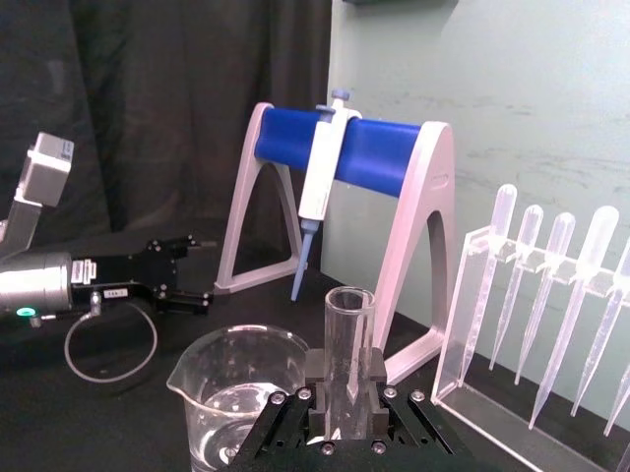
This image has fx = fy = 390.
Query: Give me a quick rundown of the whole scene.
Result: A lab-style setup on a dark surface, with a gripper in the foreground holding a clear glass tube beside a glass beaker. Behind it a micropipette hangs on a stand, and a clear rack of plastic pipettes stands on the right. Another robot arm with a black gripper reaches in from the left, in front of a dark curtain.
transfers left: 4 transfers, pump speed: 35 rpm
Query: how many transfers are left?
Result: There are 4 transfers left.
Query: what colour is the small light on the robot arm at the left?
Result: Green
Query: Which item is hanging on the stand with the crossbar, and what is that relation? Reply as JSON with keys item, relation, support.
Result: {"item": "micropipette", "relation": "on", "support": "stand with the crossbar"}
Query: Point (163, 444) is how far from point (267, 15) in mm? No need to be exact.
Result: 806 mm
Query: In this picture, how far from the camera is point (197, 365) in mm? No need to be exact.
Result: 281 mm
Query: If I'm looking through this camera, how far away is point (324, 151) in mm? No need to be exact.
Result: 405 mm
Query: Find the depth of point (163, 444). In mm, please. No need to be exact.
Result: 338 mm
